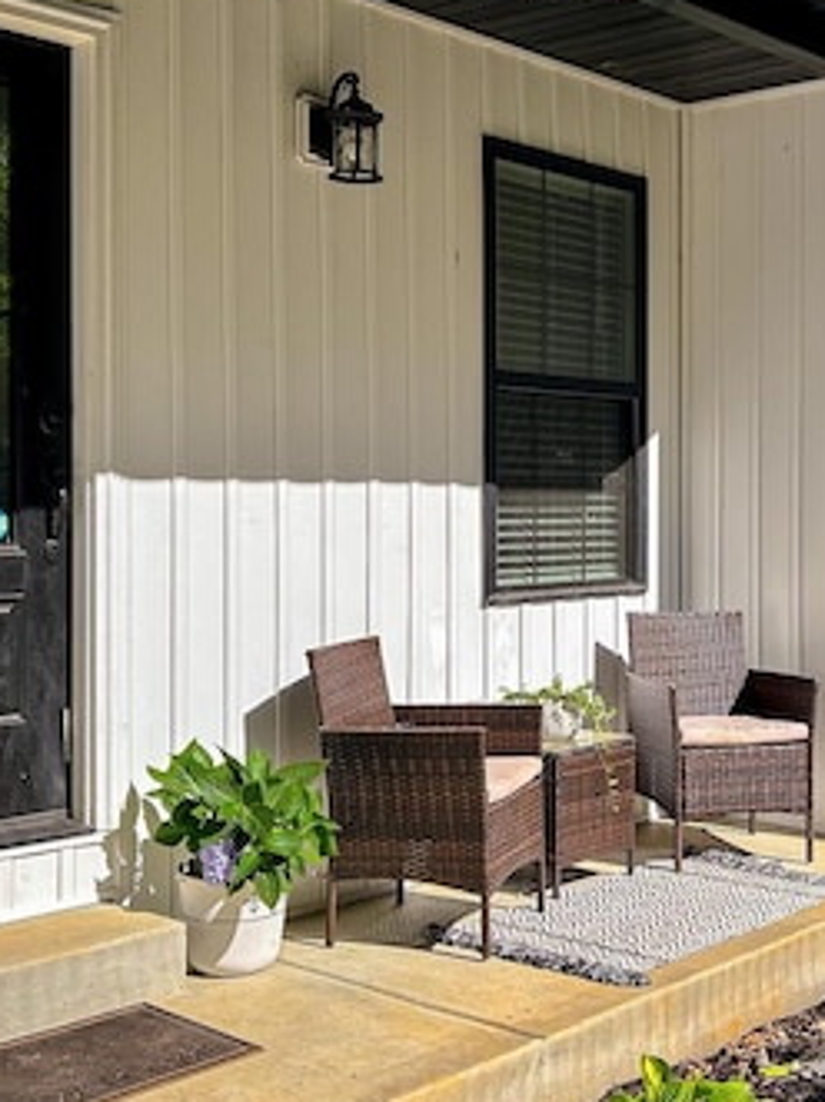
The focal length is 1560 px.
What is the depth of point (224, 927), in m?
4.156
